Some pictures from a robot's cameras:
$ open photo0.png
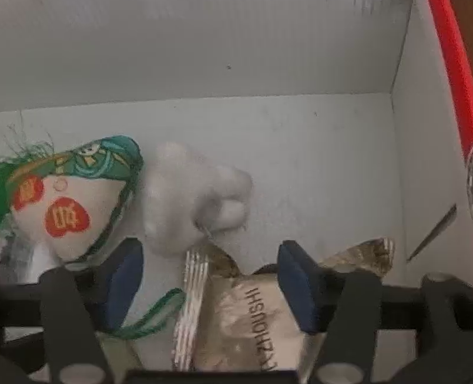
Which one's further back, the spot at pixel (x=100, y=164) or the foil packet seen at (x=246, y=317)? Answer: the spot at pixel (x=100, y=164)
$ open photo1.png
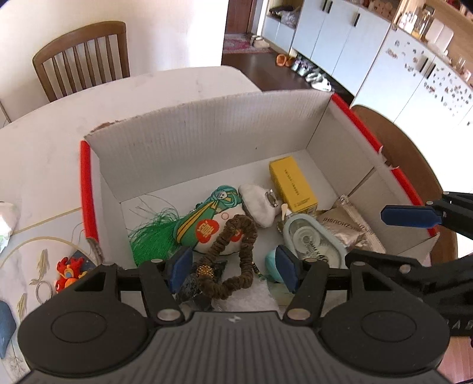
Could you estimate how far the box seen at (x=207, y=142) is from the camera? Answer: about 23.1 cm
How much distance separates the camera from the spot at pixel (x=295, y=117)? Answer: about 25.3 cm
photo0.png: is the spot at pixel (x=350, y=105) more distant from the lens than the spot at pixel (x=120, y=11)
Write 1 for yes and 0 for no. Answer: 1
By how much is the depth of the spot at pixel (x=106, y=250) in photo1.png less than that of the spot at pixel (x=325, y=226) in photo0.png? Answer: 9.5 cm
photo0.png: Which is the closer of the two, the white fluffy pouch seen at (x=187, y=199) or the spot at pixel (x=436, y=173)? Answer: the spot at pixel (x=436, y=173)
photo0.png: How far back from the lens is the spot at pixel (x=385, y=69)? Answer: about 22.2 cm
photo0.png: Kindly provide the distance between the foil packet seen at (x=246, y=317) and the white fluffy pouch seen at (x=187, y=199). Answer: about 6.8 cm
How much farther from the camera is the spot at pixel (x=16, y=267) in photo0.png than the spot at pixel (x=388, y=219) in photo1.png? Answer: 5.1 cm
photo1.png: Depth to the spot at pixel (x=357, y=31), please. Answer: about 124.1 cm
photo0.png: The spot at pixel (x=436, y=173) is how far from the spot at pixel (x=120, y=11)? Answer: about 16.3 cm
